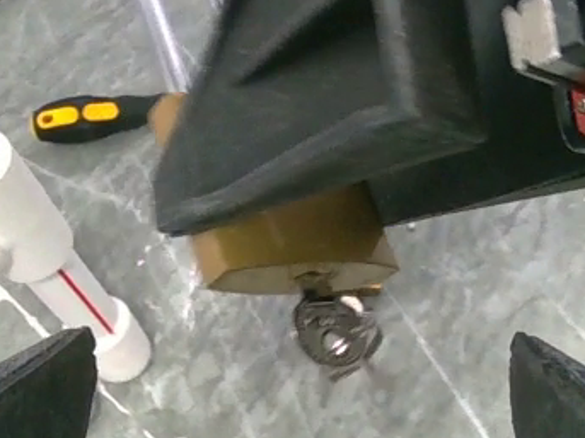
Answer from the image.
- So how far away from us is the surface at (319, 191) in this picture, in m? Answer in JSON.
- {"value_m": 0.130}
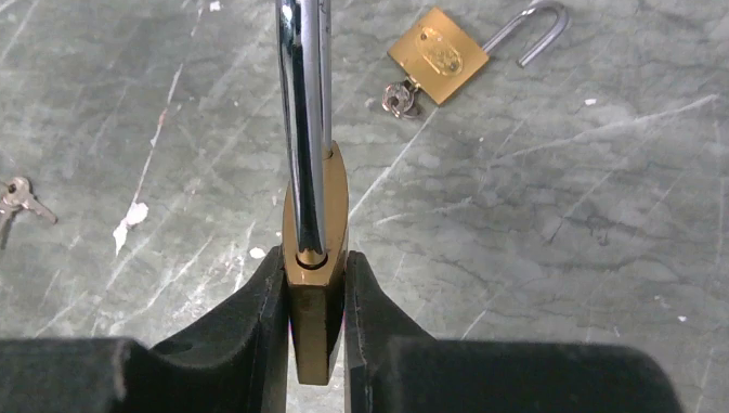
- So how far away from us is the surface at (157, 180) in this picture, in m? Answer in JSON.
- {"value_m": 0.260}
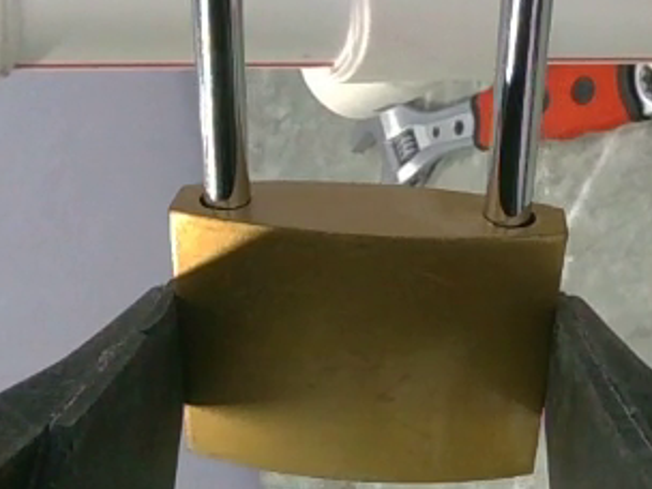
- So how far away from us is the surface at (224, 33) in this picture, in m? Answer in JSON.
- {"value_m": 0.119}
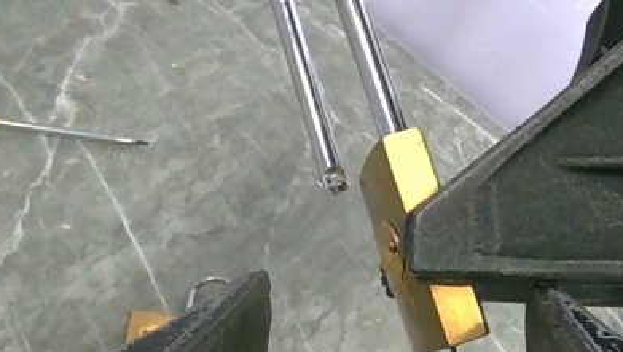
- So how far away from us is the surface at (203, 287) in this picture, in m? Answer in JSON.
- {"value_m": 0.431}
